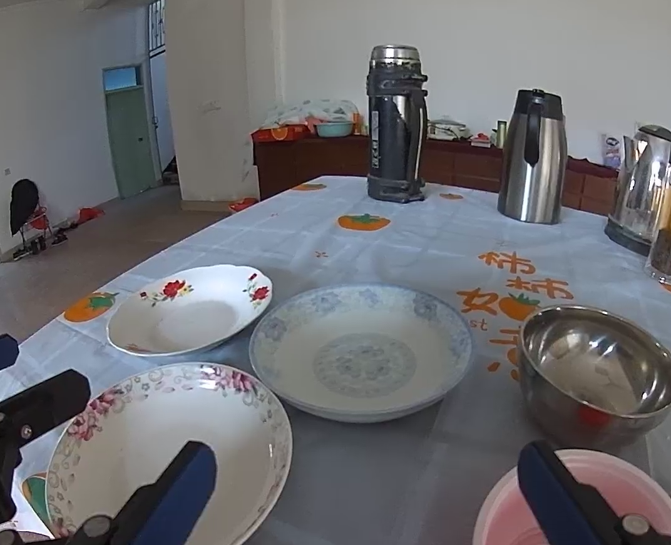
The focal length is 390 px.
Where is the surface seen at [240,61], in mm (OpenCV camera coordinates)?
(-898, -1996, 3126)

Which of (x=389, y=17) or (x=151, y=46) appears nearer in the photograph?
(x=389, y=17)

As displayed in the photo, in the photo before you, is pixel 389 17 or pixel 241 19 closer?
pixel 389 17

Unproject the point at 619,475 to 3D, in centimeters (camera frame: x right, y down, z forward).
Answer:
(14.5, 9.8, 13.5)

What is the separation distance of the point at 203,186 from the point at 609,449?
13.857 feet

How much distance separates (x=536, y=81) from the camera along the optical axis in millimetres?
2132

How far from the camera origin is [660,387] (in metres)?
0.185

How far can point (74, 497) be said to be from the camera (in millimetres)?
174

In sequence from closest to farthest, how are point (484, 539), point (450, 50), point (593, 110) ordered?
point (484, 539) → point (593, 110) → point (450, 50)

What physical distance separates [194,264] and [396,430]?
406 millimetres

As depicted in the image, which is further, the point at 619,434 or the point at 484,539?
the point at 619,434

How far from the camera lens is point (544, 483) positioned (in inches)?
3.07

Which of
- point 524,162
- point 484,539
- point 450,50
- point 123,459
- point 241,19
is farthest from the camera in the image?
point 241,19

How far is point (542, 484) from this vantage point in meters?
0.079

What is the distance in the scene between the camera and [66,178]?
4338mm

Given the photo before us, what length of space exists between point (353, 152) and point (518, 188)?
204.2 centimetres

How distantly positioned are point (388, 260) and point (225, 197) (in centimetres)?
362.5

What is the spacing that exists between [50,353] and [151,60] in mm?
6783

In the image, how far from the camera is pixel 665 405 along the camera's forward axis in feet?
0.545

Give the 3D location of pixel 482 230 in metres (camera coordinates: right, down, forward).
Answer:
(0.243, -0.076, 0.607)

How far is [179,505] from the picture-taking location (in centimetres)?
7.7

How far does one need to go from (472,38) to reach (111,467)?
9.620ft

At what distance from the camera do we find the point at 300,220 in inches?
26.79
